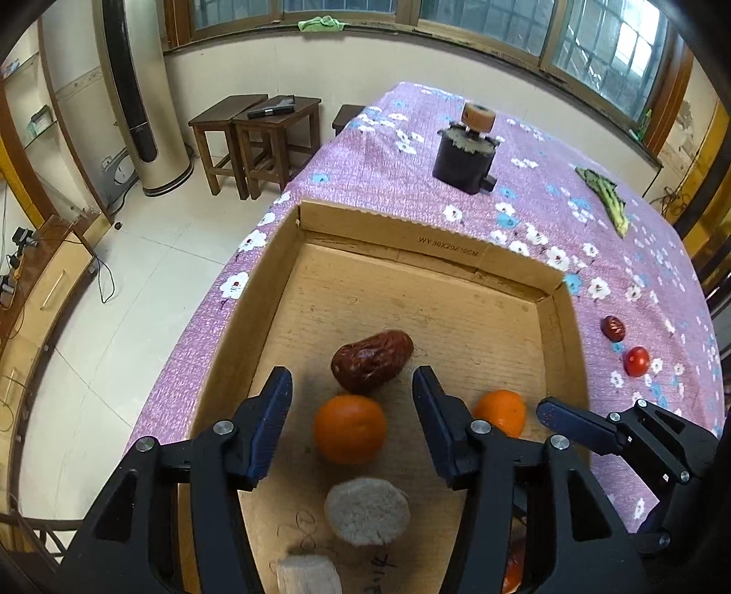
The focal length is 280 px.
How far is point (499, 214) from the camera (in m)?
0.230
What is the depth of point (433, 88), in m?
0.469
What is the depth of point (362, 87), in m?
1.007
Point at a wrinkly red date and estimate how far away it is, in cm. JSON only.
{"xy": [366, 363], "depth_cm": 13.0}
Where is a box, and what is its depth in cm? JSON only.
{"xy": [485, 314], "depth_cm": 18.2}
